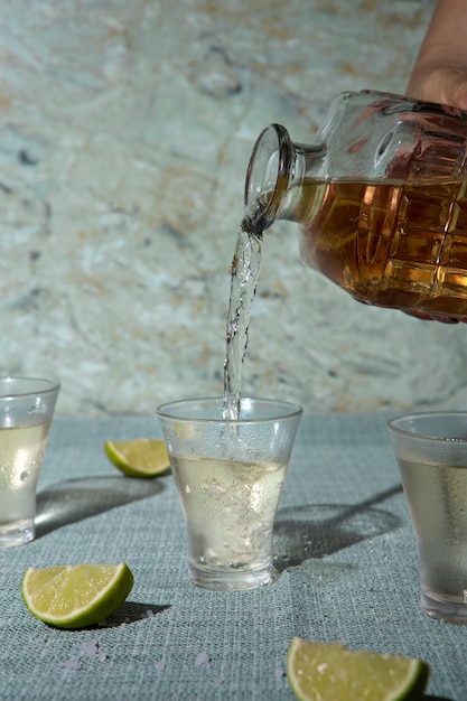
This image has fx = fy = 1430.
Taking its longest dimension, the glass rim at pixel (x=218, y=401) measures about 5.6 cm.
Taking its longest dimension, the lime slice at pixel (x=352, y=673) measures about 4.2 cm.
Taking its longest dimension, the shot glass at pixel (x=229, y=484) measures about 7.0 cm.
